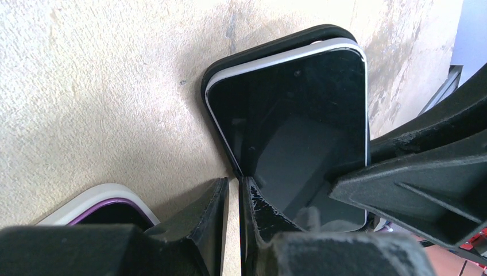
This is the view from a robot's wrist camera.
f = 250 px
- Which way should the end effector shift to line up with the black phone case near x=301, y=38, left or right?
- Pretty sure it's right.
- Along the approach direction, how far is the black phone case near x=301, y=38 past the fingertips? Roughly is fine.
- Around 2 cm to go.
